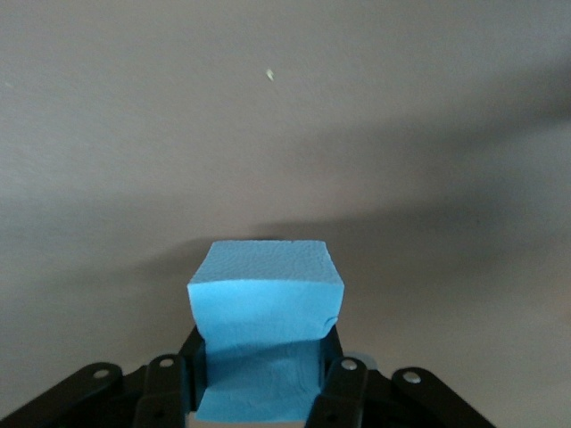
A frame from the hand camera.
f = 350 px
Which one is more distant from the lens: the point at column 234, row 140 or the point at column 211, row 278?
The point at column 234, row 140 is further away.
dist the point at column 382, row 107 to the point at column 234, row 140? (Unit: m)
The distance is about 0.101 meters.
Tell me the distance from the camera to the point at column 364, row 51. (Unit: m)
The depth is 0.221 meters.
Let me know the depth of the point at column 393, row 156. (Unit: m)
It's 0.237 meters away.
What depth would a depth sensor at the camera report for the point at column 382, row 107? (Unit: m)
0.229 meters from the camera.
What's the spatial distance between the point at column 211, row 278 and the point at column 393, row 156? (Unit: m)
approx 0.159 meters
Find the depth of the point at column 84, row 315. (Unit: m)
About 0.216 meters.
